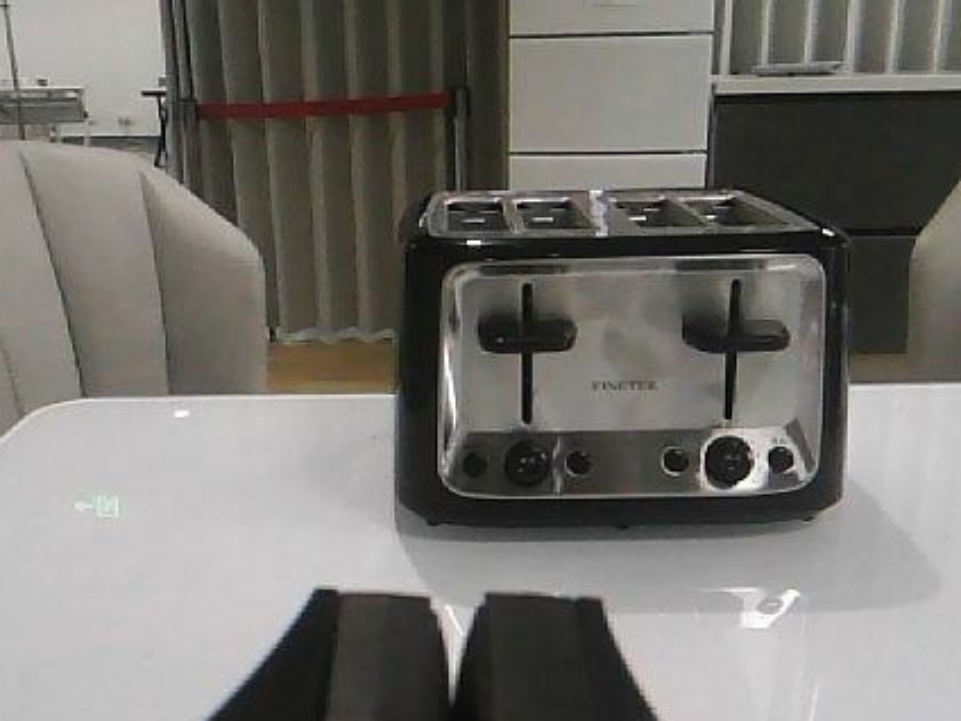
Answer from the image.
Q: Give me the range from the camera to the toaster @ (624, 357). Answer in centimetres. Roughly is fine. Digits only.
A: 62
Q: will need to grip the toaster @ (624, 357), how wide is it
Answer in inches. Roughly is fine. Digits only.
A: 10
